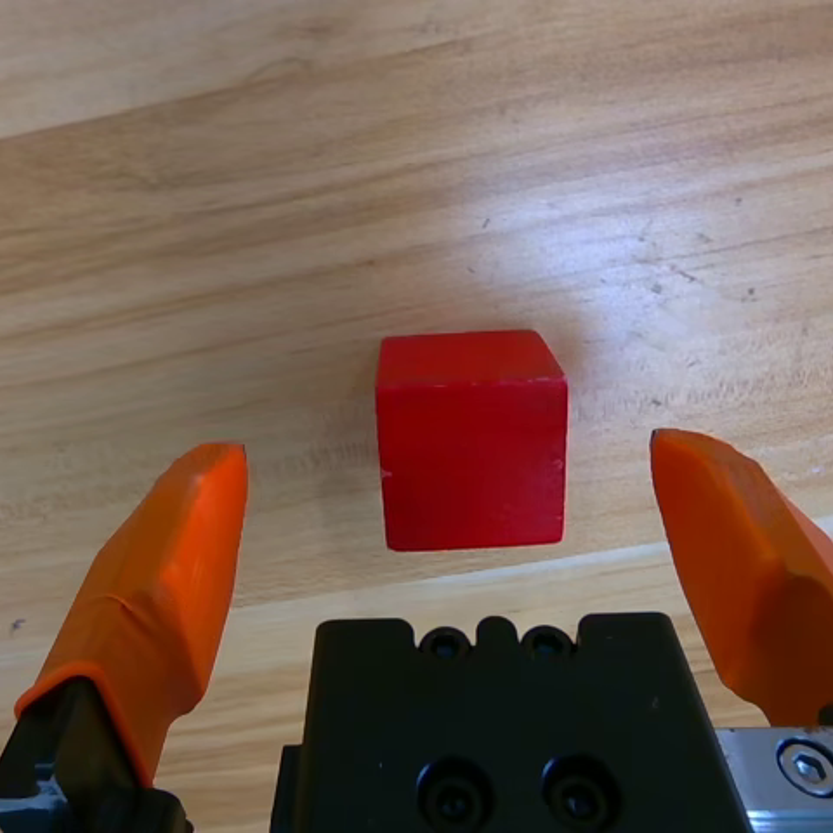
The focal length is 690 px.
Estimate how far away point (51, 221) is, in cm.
16.8
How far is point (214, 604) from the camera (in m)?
0.115
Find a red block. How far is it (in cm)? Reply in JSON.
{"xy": [469, 403], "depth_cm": 14.1}
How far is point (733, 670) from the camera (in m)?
0.107
